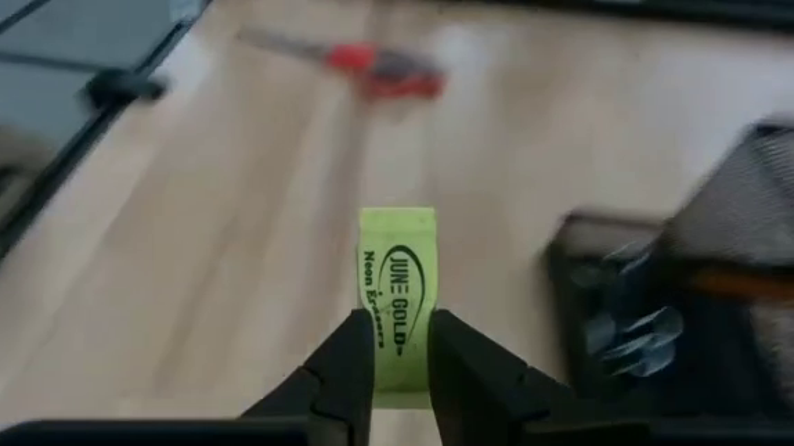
width of the small neon-yellow eraser block? In mm, please. Answer: Around 16 millimetres.
In the real world, how long is the small neon-yellow eraser block? In mm, please. Answer: Around 45 millimetres.
Please tell me the depth of the small neon-yellow eraser block as seen from the camera. In mm, please. Answer: Around 101 millimetres.
